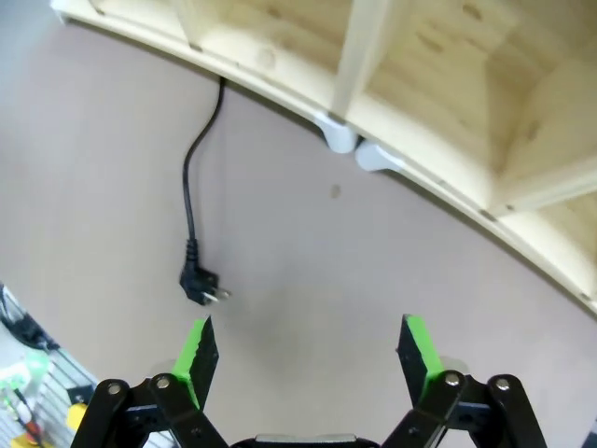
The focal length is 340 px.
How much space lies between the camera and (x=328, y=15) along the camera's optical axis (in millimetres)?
336

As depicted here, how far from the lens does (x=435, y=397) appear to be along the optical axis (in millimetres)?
83

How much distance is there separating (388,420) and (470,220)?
0.262 metres

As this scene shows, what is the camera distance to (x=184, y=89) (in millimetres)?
393

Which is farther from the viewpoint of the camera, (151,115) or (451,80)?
(151,115)

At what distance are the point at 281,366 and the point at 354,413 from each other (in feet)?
0.340

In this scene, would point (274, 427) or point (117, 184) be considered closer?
point (274, 427)

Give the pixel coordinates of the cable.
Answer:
(187, 178)

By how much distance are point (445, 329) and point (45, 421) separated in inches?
29.50

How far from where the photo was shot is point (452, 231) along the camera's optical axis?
377mm

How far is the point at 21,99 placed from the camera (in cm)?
39.3

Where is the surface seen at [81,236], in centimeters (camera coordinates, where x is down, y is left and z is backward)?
(0.7, 27.8, -36.9)

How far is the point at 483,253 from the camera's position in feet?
1.227

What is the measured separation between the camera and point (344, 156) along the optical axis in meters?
0.385

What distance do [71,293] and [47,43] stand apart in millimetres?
444

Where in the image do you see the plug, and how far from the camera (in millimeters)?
(203, 287), 338 millimeters

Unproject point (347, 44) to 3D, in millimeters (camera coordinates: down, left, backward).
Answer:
(-133, -34, -213)

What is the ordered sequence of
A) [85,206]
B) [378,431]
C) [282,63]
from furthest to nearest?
[85,206] → [378,431] → [282,63]

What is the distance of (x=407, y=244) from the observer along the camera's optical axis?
1.228 ft
